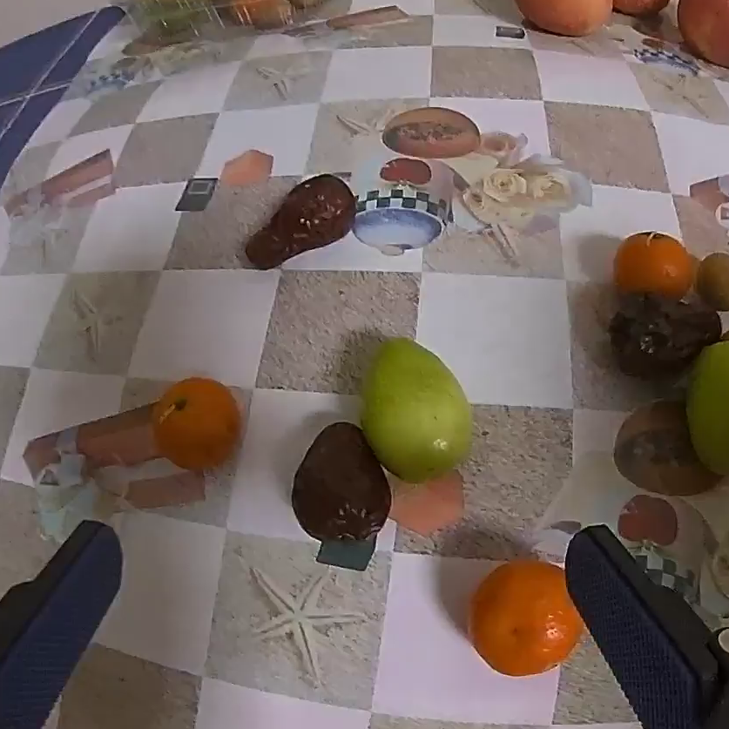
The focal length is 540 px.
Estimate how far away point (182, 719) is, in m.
0.17
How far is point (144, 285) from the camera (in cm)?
26.2
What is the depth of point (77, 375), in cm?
24.6
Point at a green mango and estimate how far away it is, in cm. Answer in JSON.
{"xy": [414, 399], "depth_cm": 17.5}
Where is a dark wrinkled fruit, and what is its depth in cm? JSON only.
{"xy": [312, 218], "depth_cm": 22.7}
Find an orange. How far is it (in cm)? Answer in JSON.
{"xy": [525, 623], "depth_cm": 14.1}
